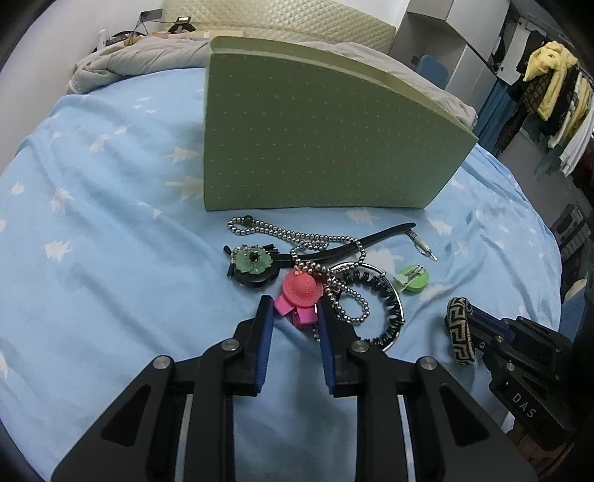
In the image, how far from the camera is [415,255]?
18.0 centimetres

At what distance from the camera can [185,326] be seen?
103mm

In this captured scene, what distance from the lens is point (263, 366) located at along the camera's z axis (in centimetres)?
8.0

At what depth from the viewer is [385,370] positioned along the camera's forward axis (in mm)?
64

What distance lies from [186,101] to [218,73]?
269 millimetres

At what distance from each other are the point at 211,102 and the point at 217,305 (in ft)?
0.344

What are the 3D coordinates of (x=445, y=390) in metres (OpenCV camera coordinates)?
(0.050, 0.049, 0.052)

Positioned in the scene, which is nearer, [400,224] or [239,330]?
[239,330]

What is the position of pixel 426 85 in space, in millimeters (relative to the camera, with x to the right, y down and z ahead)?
(622, -744, 742)

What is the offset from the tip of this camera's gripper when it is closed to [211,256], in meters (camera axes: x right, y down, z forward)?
(-0.050, -0.028, 0.002)

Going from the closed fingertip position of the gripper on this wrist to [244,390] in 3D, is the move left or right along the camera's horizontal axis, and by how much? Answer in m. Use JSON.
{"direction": "left", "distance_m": 0.017}

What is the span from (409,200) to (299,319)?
0.554 ft

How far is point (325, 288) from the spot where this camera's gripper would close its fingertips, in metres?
0.021

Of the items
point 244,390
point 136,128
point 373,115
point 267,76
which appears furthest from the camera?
point 136,128

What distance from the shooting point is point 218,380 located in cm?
6.0

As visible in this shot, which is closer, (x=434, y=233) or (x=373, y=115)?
(x=373, y=115)

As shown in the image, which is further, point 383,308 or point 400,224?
point 400,224

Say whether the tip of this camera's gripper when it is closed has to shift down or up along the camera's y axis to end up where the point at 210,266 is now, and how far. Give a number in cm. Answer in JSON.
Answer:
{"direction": "up", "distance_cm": 2.1}

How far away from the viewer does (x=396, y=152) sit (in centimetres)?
15.2

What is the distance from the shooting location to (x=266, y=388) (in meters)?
0.096

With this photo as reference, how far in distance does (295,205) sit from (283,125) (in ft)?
0.226

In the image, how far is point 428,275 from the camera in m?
0.154

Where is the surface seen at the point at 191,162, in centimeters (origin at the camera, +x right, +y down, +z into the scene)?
(-9.1, -7.3, 18.1)

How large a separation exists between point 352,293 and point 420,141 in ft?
0.422

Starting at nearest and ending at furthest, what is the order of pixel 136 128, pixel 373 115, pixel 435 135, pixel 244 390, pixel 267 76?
pixel 244 390 < pixel 267 76 < pixel 373 115 < pixel 435 135 < pixel 136 128

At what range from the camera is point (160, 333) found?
9.6 cm

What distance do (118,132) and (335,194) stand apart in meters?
0.265
